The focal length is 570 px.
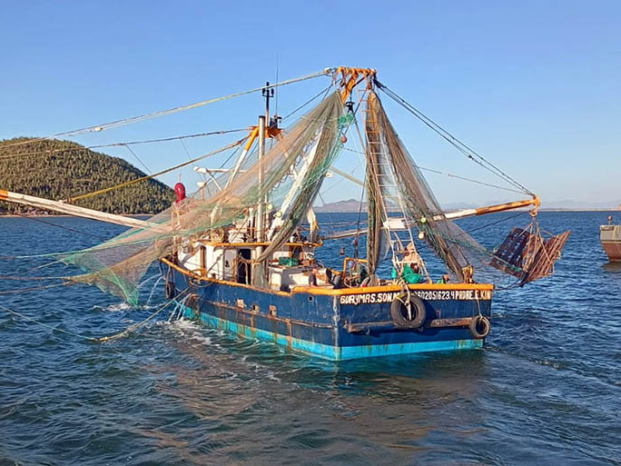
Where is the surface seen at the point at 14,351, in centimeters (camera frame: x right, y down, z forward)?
(-898, 360, 1712)

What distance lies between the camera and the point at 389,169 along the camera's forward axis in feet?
54.5

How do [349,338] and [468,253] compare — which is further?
[468,253]

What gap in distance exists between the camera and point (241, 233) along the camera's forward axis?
68.6ft

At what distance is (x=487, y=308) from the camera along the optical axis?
16304 millimetres

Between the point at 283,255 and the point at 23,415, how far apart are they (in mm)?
10208

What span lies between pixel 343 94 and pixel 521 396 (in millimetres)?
9521

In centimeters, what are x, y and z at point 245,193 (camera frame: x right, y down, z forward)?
(-189, -117, 1664)

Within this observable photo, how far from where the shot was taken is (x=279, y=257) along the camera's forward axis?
65.7ft

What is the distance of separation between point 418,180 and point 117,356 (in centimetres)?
1036

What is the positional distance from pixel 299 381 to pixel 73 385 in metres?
5.62

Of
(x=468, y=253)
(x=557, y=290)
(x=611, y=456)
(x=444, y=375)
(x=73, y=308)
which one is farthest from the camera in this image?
(x=557, y=290)

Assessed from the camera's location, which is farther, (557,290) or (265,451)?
(557,290)

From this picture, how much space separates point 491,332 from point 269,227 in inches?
337

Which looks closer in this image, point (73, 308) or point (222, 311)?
point (222, 311)

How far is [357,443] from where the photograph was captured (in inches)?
423

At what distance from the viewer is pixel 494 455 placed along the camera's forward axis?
10290 mm

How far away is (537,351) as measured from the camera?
17.3m

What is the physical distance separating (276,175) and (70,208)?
6534 millimetres

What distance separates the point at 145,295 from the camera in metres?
28.7

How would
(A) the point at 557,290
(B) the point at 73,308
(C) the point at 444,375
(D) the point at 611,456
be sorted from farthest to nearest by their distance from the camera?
1. (A) the point at 557,290
2. (B) the point at 73,308
3. (C) the point at 444,375
4. (D) the point at 611,456

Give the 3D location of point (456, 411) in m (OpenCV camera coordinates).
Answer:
(3.14, 3.84, 12.43)

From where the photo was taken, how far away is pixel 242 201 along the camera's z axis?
16.5 metres
